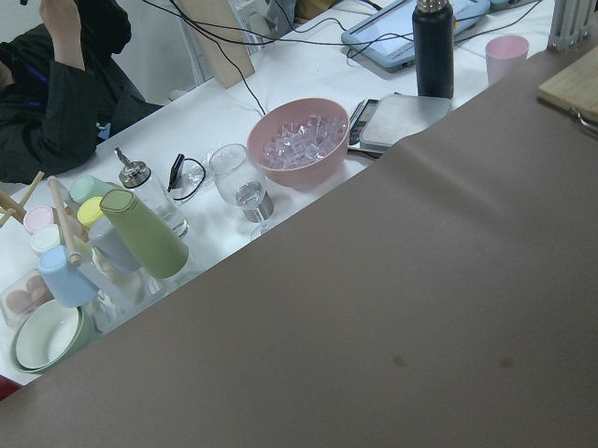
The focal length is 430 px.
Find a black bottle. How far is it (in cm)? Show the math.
Position in the image: (433, 14)
Opposite edges: (415, 49), (453, 49)
Size in the image = 453 - 415 = 38 px
Physical size: about 6.6 cm
Depth = focal length * physical size / size in the image = 430 * 6.6 / 38 = 74.7 cm
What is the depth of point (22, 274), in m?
0.88
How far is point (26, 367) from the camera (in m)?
0.69
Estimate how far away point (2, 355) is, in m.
0.77
